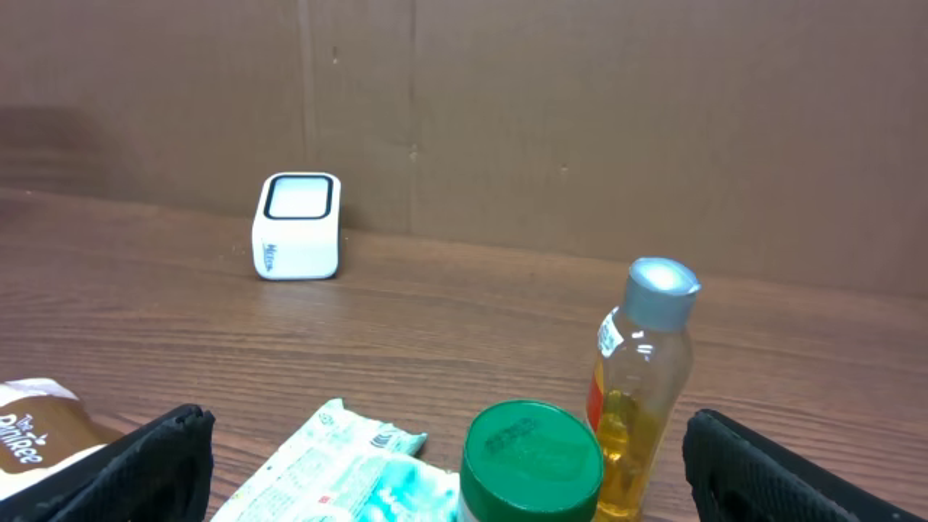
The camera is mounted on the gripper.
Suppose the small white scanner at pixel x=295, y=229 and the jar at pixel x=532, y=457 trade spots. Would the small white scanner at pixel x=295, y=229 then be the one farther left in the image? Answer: no
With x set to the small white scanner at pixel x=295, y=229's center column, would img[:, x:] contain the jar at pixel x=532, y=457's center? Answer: yes
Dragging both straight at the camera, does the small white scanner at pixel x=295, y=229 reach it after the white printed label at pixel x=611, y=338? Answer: yes
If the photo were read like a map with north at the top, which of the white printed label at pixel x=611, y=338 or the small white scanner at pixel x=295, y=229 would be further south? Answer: the white printed label
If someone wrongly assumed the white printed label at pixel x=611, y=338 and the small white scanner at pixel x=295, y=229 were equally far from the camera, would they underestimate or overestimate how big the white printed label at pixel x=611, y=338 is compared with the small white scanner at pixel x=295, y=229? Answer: overestimate
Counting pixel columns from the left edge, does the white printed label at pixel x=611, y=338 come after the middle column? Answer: yes
